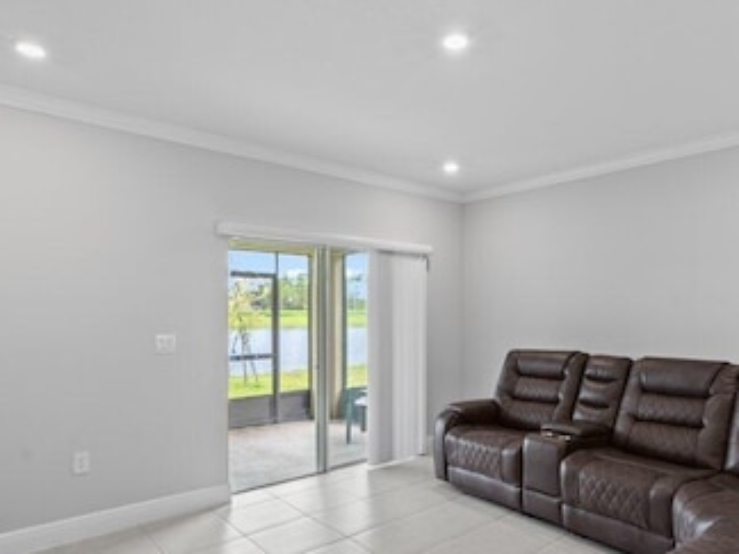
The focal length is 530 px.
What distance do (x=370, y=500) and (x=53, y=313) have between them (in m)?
2.38

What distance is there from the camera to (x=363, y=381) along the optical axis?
5.22 meters

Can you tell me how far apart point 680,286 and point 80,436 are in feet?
13.8

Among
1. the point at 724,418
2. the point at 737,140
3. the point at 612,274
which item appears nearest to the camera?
the point at 724,418

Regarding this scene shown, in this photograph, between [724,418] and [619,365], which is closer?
[724,418]

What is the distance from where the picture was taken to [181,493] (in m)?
3.61

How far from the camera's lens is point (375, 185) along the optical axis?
16.0 feet

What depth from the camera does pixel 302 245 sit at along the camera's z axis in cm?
464

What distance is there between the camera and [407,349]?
4.93m

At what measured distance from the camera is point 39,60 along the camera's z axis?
287 cm

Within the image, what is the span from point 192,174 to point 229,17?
1.62m

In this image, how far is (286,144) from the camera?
410 cm

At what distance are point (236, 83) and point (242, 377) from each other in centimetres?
387

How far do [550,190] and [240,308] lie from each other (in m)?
3.53

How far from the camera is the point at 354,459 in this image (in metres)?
4.83

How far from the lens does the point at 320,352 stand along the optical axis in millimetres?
4519

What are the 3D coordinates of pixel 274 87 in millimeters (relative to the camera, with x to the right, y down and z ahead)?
(-494, -1014, 3107)

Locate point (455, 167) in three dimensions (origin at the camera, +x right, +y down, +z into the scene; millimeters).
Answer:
(766, -907, 4647)

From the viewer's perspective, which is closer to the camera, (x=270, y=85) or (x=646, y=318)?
(x=270, y=85)

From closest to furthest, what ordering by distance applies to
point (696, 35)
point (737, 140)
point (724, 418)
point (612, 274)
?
point (696, 35) < point (724, 418) < point (737, 140) < point (612, 274)

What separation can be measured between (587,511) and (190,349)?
2765mm

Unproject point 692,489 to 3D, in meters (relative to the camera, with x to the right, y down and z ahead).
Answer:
(1.69, 1.11, 2.55)

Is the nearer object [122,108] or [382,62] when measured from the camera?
[382,62]
